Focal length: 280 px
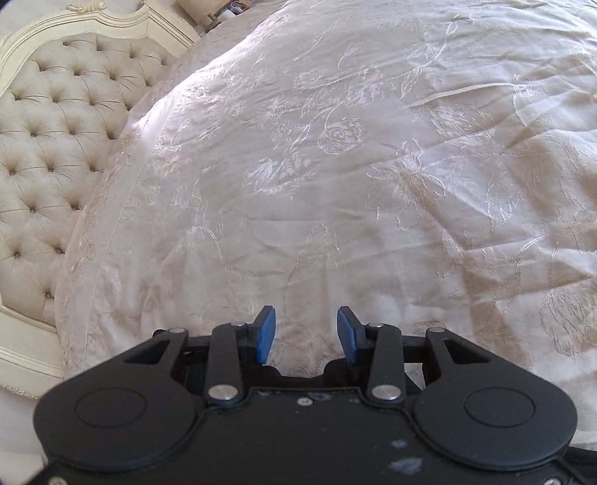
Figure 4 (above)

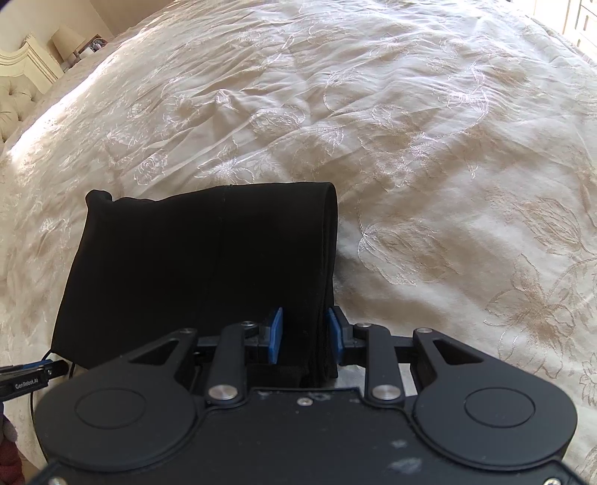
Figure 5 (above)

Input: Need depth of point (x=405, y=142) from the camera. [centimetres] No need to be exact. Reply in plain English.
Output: Relative to the camera, point (x=405, y=142) sits at a depth of 20 cm.
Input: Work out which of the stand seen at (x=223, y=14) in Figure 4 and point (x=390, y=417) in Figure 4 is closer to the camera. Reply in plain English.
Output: Depth-wise, of the stand seen at (x=223, y=14) in Figure 4 and point (x=390, y=417) in Figure 4, the nearer is point (x=390, y=417) in Figure 4.
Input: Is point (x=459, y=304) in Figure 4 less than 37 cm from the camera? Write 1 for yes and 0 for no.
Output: 1
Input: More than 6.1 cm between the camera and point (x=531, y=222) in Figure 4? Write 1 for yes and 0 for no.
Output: 1
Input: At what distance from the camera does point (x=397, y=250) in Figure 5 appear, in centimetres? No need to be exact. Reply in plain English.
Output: The distance between the camera and point (x=397, y=250) in Figure 5 comes out to 18 cm.
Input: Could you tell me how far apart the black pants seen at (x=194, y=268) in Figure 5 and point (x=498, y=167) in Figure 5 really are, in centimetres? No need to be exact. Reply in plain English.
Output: Between the black pants seen at (x=194, y=268) in Figure 5 and point (x=498, y=167) in Figure 5, the distance is 23 cm.
